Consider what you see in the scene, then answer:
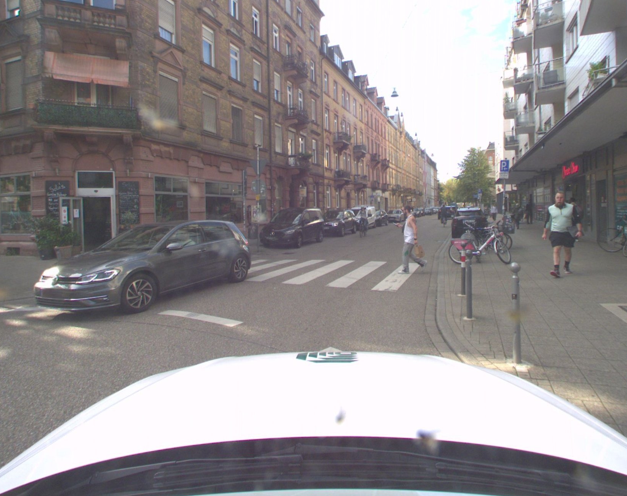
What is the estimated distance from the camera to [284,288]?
24.9 feet

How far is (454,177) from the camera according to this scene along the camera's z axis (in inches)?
2796

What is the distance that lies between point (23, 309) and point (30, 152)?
9601 mm

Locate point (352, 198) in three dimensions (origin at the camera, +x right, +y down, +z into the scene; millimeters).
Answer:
(4384, -5467, 40328)

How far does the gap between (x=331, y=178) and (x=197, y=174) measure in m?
18.3

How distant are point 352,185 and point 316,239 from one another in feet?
74.2

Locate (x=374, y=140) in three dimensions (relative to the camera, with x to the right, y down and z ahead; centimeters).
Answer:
(842, -1457, 4939)

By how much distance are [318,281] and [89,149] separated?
426 inches

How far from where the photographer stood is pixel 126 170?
46.5 ft

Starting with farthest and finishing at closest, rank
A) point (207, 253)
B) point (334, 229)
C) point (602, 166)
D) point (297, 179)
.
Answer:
point (297, 179) > point (334, 229) > point (602, 166) > point (207, 253)

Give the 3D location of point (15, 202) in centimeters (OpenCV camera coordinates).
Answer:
(-1196, -184, 1504)

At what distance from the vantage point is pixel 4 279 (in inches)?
379

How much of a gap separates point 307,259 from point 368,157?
3758 centimetres

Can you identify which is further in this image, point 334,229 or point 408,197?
point 408,197

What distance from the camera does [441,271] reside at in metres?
9.40

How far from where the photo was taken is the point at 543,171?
21.8 m

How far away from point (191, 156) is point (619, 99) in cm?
1540

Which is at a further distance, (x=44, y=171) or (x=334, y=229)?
(x=334, y=229)

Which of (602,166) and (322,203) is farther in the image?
(322,203)

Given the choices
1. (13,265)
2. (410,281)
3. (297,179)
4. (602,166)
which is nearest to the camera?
(410,281)

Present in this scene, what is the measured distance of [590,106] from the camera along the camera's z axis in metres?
7.68

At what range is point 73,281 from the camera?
564cm

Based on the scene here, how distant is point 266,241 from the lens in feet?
54.3
